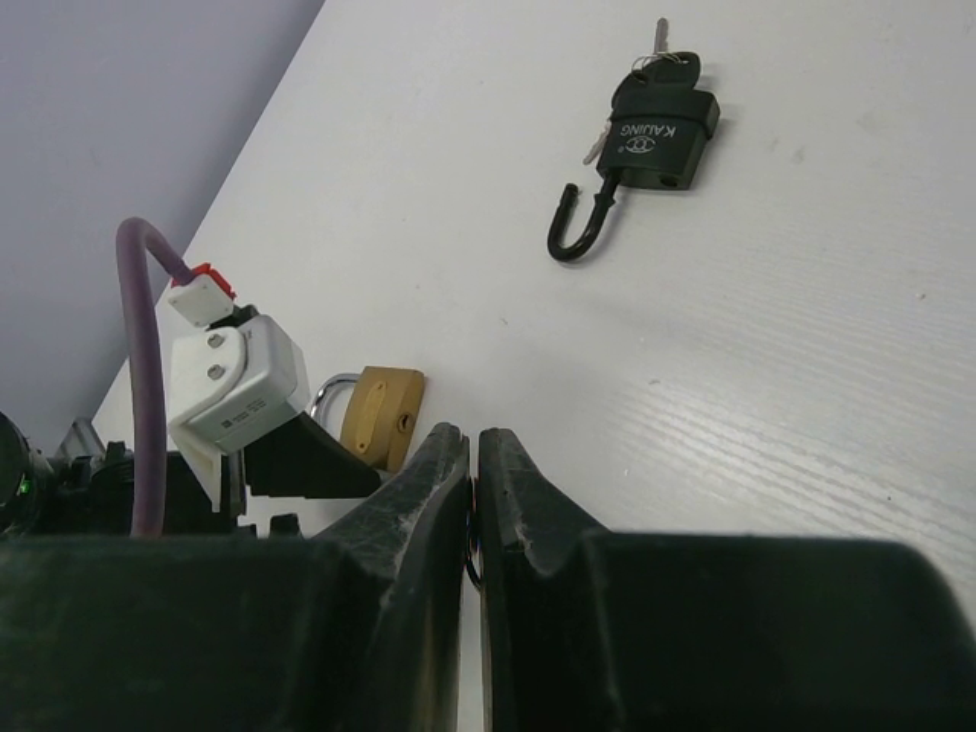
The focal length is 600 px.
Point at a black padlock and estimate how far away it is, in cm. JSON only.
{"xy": [662, 118], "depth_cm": 32.0}
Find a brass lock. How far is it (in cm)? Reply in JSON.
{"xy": [385, 404], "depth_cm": 38.6}
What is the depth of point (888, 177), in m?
0.267
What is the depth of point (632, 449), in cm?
29.4
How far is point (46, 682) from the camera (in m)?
0.029
